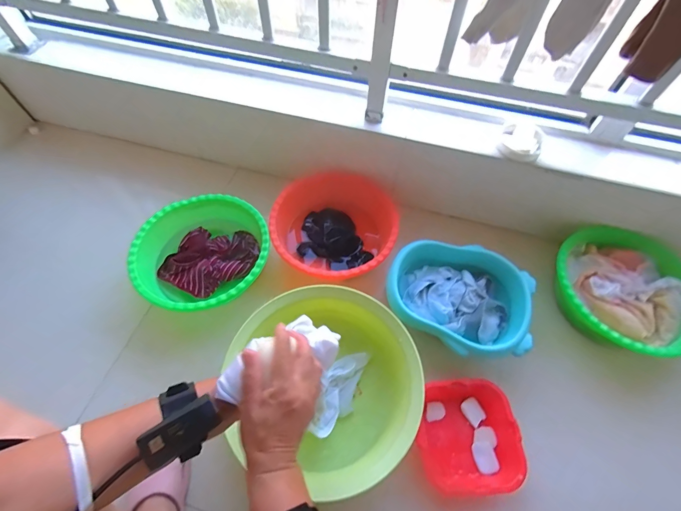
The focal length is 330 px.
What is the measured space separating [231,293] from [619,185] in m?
0.864

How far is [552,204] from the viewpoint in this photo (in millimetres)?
809

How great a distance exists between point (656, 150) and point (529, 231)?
0.314m

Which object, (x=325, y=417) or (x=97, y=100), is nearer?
(x=325, y=417)

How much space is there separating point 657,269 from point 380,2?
0.860 m

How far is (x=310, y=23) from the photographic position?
0.724 m

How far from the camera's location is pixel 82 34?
2.967ft

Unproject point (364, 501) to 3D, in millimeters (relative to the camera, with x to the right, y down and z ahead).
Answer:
(53, 532, 718)

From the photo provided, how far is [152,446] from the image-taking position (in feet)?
0.978

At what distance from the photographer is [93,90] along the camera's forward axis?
0.992 m

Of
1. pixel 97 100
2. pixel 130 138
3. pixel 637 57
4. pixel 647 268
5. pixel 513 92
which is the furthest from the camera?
pixel 130 138

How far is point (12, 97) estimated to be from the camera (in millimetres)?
1053

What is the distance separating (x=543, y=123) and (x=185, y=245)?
92.9 cm

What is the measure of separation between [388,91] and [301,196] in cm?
33.4

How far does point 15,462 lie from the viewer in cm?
26.3

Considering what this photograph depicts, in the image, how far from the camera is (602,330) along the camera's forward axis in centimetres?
67.5

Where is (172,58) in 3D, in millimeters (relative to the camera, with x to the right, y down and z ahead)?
(-456, -535, 900)

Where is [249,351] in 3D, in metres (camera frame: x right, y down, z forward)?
(-0.099, 0.104, 0.359)

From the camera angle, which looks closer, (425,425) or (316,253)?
(425,425)

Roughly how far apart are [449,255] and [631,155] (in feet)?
1.514

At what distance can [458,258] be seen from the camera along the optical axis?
775 mm

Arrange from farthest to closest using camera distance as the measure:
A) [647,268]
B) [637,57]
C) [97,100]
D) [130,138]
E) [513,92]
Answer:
[130,138] > [97,100] > [647,268] > [513,92] > [637,57]
